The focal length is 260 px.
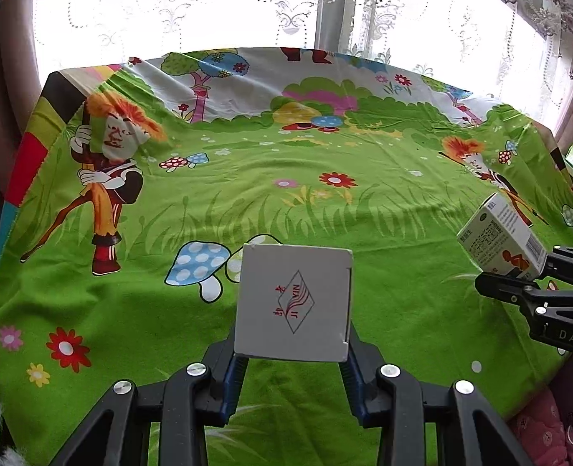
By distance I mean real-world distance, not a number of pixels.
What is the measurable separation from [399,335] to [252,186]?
0.192 m

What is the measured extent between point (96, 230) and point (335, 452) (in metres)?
0.242

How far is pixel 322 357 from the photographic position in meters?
0.077

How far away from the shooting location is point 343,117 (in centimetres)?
43.5

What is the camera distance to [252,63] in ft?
1.405

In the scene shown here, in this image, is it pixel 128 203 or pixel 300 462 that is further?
pixel 128 203

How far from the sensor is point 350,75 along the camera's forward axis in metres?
0.464

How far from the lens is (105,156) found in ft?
0.771

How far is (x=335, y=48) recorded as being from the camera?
47.7 centimetres

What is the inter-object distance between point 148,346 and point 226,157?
0.797ft

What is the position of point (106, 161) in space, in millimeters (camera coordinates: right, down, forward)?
(-207, -87, 236)

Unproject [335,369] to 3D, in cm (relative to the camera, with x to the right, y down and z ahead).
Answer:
(2.7, 7.6, 12.8)

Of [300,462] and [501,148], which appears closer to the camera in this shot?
[300,462]

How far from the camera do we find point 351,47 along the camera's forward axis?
18.40 inches

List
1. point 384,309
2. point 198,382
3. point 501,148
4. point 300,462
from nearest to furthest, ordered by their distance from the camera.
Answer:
point 198,382, point 300,462, point 384,309, point 501,148

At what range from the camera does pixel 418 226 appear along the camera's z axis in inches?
8.90

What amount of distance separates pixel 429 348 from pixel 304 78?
1.629ft

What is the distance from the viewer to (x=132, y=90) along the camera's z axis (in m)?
0.291

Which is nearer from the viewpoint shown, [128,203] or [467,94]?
[128,203]

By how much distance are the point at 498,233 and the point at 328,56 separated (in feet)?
1.643

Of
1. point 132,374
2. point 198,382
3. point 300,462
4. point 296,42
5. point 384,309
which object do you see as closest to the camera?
point 198,382

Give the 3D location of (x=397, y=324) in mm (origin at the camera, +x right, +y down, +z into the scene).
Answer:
(73, 59, 151)

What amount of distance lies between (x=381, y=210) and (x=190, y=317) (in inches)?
7.57
